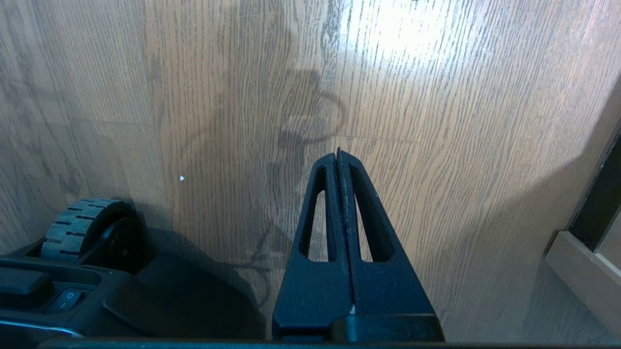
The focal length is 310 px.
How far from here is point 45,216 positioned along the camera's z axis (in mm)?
529

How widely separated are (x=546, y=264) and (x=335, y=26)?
531mm

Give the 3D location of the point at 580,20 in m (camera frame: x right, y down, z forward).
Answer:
(0.331, -0.188, 0.371)

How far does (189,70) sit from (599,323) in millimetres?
857

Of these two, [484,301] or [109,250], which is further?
[484,301]

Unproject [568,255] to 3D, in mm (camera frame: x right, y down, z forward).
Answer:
(388, 122, 454)

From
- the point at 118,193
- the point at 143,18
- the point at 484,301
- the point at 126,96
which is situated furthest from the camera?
the point at 484,301

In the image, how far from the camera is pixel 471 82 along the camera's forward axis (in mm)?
405

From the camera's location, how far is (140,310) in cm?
32.5

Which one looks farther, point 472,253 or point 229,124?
point 472,253

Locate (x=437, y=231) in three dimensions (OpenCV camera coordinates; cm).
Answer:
(20.7, 9.3, 49.9)

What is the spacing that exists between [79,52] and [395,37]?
0.420 m

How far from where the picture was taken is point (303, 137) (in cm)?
44.5

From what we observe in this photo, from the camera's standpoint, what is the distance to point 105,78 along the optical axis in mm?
427

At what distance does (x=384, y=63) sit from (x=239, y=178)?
264 mm

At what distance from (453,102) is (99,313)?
47.5cm

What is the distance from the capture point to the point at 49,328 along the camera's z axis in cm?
27.2

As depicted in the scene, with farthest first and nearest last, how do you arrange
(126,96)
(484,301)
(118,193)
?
(484,301) → (118,193) → (126,96)

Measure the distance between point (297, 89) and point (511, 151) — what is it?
0.318 meters

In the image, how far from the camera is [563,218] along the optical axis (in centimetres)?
48.3

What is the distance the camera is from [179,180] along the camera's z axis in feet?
1.588

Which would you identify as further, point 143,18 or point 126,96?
point 126,96

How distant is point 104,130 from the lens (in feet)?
1.504
